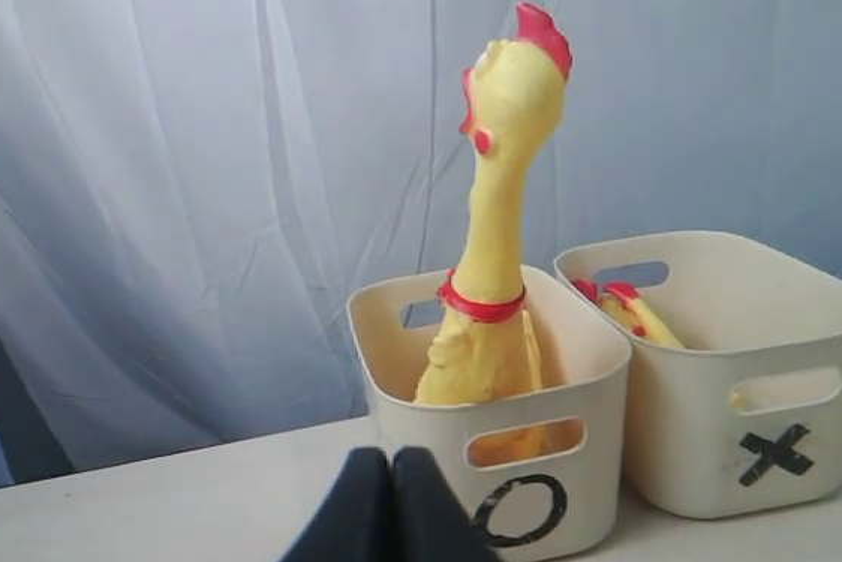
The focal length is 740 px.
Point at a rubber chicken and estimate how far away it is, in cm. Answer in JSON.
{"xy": [484, 358], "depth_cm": 45.0}
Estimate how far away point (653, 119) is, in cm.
82.7
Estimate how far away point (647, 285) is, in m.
0.787
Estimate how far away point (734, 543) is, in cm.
52.8
